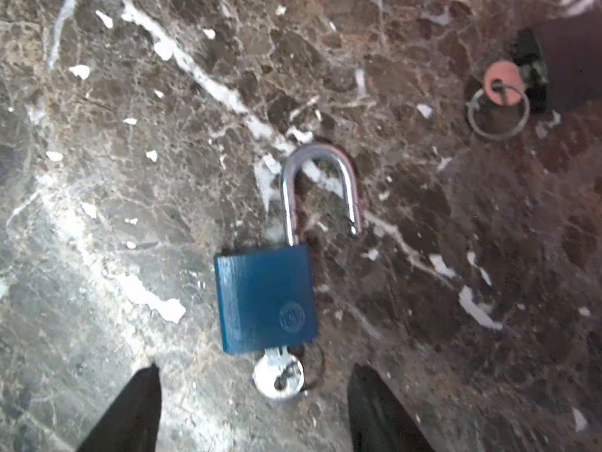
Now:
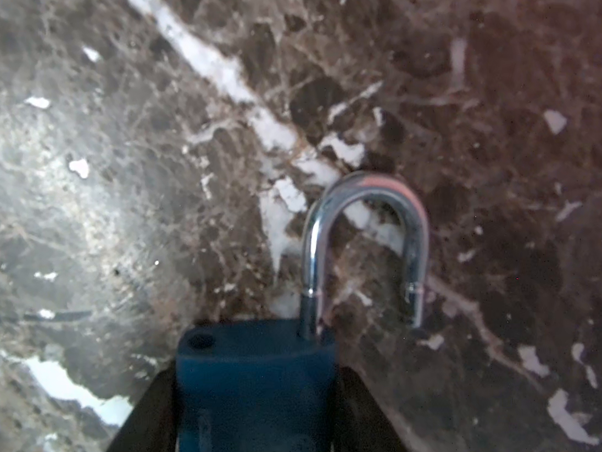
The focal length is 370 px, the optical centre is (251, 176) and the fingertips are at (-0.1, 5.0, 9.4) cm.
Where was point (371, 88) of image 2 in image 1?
[312, 100]
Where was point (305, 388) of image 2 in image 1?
[285, 270]
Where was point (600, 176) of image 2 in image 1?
[460, 140]
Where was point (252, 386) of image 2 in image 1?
[253, 269]
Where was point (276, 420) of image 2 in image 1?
[275, 293]
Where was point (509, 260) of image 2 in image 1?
[412, 197]
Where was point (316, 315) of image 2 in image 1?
[291, 232]
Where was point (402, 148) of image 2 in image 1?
[334, 132]
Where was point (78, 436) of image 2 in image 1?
[148, 329]
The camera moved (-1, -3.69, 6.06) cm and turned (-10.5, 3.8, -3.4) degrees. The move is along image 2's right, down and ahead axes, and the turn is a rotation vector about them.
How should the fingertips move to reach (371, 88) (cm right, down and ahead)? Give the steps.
In image 1: (312, 100)
Lens distortion: small
With the camera's turn undone = (312, 100) rotated by (10.5, -3.8, 3.4) degrees = (296, 30)
Parallax in x = 296 - 371 = -75 px
Pixels from centre = 296 - 251 = 45 px
Depth = (focal length * move right - pixels from centre * move ahead) / parallax = (370 * (-1) - 45 * 6.06) / (-75) = (-370 - 272.7) / (-75) = -642.7 / (-75) = 8.6 cm
Right of the camera = (x - centre x) * depth / focal length = (371 - 251) * 8.6 / 370 = 2.8 cm
Down from the camera = (y - centre y) * depth / focal length = (88 - 176) * 8.6 / 370 = -2.0 cm
From the fingertips = (right, down, depth) - fingertips = (2.8, -2.0, 8.6) - (-0.1, 5.0, 9.4) = (2.9, -7.0, -0.8) cm
Would the fingertips close on that exact spot? no
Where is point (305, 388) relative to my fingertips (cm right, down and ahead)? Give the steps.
In image 1: (285, 270)
Lens distortion: small
With the camera's turn undone = (285, 270) rotated by (10.5, -3.8, 3.4) degrees = (256, 201)
Parallax in y = 201 - 388 = -187 px
Pixels from centre = 201 - 176 = 25 px
Depth = (focal length * move down - pixels from centre * move ahead) / parallax = (370 * (-3.69) - 25 * 6.06) / (-187) = (-1365.3 - 151.5) / (-187) = -1516.8 / (-187) = 8.1 cm
Right of the camera ≈ 1.2 cm
Down from the camera ≈ 4.3 cm
From the fingertips = (right, down, depth) - fingertips = (1.2, 4.3, 8.1) - (-0.1, 5.0, 9.4) = (1.3, -0.7, -1.3) cm
Would the fingertips close on that exact spot? maybe
